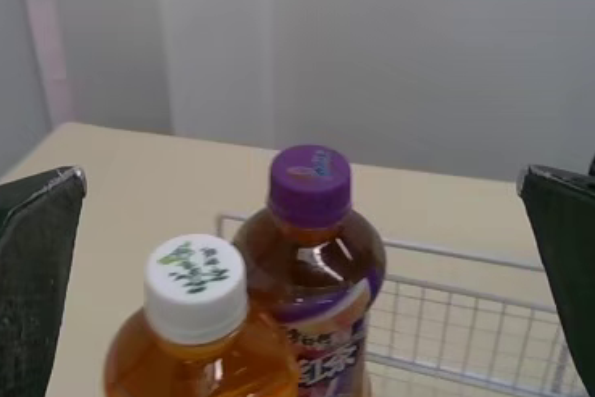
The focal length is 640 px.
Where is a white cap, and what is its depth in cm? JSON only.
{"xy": [194, 305], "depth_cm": 17.1}
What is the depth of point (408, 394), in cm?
44.6
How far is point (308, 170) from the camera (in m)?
0.225
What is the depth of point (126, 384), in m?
0.195
